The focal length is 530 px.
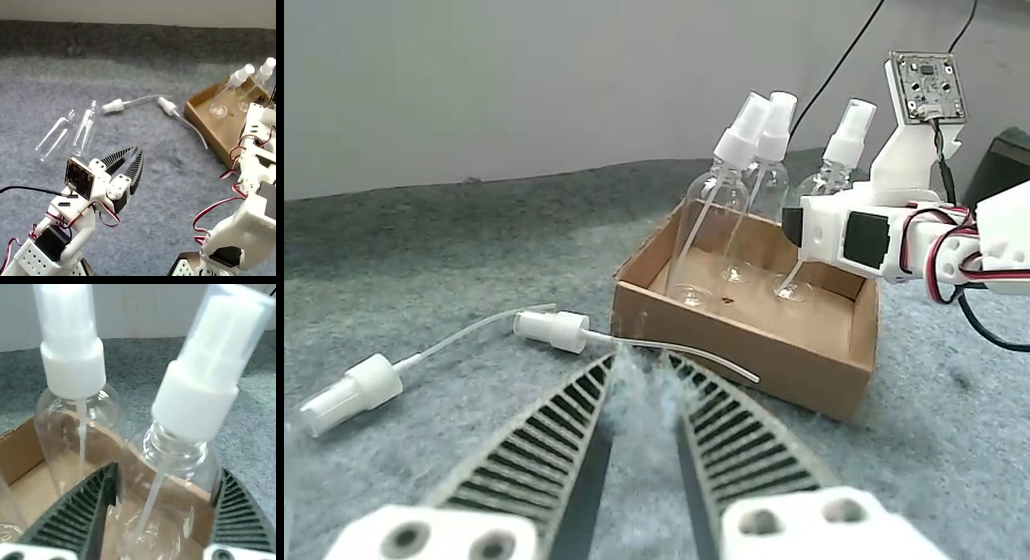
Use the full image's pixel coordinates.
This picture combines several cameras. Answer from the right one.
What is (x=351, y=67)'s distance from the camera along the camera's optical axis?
386 mm

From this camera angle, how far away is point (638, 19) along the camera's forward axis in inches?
19.45

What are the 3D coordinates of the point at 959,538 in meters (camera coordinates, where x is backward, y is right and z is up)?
(-0.251, 0.144, -0.123)

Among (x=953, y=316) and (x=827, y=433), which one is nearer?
(x=827, y=433)

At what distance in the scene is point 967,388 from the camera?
1.147 feet

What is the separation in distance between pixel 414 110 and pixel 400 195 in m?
0.07

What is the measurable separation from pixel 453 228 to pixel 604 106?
20.5 cm

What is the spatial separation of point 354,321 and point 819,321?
1.000 ft

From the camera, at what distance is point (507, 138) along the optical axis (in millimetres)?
484

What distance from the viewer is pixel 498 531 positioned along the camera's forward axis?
7.3cm

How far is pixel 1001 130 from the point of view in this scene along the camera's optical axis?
1.00 metres

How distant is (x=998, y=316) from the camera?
43.3 centimetres

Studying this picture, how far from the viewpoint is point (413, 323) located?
315mm

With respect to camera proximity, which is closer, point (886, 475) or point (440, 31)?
point (886, 475)

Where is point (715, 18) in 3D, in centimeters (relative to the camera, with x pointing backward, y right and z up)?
(-54.1, 6.0, 26.9)

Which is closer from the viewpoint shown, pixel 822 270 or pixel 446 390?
pixel 446 390

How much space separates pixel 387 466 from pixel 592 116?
1.253 ft

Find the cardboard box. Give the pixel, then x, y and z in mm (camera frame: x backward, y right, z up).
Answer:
(750, 349), at (-297, 53, -39)
